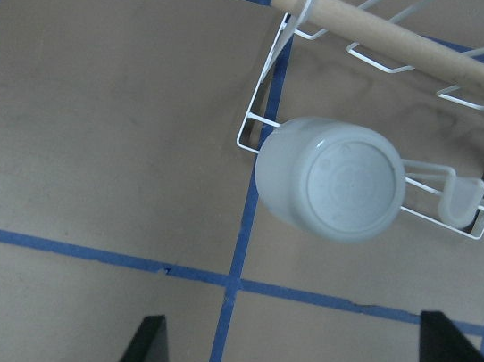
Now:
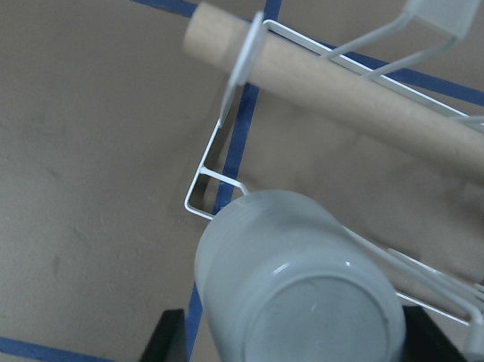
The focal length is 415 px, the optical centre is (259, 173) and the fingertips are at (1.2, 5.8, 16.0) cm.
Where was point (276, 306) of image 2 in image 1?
[327, 160]
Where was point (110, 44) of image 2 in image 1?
[174, 19]
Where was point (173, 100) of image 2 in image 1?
[224, 61]
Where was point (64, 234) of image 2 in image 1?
[144, 169]
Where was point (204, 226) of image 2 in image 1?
[252, 158]
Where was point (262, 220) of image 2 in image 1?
[310, 124]
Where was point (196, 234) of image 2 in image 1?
[245, 165]
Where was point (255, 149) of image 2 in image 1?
[289, 99]
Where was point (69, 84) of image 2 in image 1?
[144, 52]
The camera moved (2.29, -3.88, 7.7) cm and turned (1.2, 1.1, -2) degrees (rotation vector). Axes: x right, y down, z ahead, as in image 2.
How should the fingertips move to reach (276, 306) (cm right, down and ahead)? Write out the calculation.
Same point in image 1: (327, 160)
Lens distortion: small
Without the rotation = (327, 160) rotated by (-1.2, -1.1, 2) degrees = (319, 171)
Shift in y = 171 - 306 = -135 px
Pixels from centre = 171 - 173 = -2 px
Depth = (focal length * move down - pixels from centre * move ahead) / shift = (415 * (-3.88) - (-2) * 7.7) / (-135) = (-1610.2 - (-15.4)) / (-135) = -1594.8 / (-135) = 11.8 cm
Right of the camera = (x - centre x) * depth / focal length = (276 - 259) * 11.8 / 415 = 0.5 cm
Down from the camera = (y - centre y) * depth / focal length = (306 - 173) * 11.8 / 415 = 3.8 cm
Offset = (right, down, depth) - fingertips = (0.5, 3.8, 11.8) - (1.2, 5.8, 16.0) = (-0.7, -2.0, -4.2) cm
If I closed now, would that point be between the fingertips? no
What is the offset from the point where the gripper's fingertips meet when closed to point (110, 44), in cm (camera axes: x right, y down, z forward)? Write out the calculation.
Same point in image 1: (174, 19)
Lens distortion: small
Without the rotation = (174, 19) rotated by (-1.2, -1.1, 2) degrees = (172, 25)
Shift in x = 172 - 110 = 62 px
Pixels from centre = 172 - 259 = -87 px
Depth = (focal length * move right - pixels from centre * move ahead) / shift = (415 * 2.29 - (-87) * 7.7) / 62 = (950.35 - (-669.9)) / 62 = 1620.25 / 62 = 26.1 cm
Right of the camera = (x - centre x) * depth / focal length = (110 - 259) * 26.1 / 415 = -9.4 cm
Down from the camera = (y - centre y) * depth / focal length = (44 - 173) * 26.1 / 415 = -8.1 cm
Offset = (right, down, depth) - fingertips = (-9.4, -8.1, 26.1) - (1.2, 5.8, 16.0) = (-10.6, -13.9, 10.1) cm
If I closed now, would that point be between the fingertips? no
